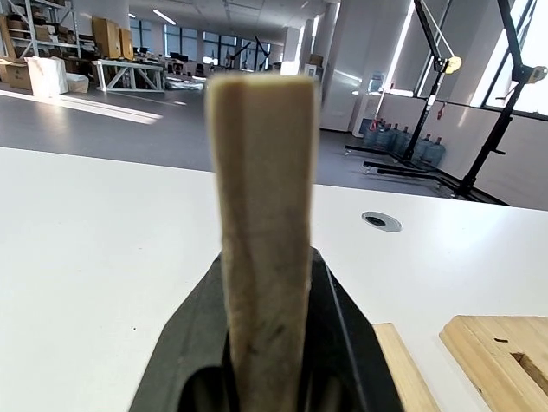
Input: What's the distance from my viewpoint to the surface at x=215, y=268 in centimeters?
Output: 6.9 cm.
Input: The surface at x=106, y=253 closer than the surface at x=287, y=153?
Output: No.
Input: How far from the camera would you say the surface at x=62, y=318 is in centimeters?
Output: 17.3 cm.
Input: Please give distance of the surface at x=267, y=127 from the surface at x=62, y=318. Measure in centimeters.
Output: 20.9 cm.
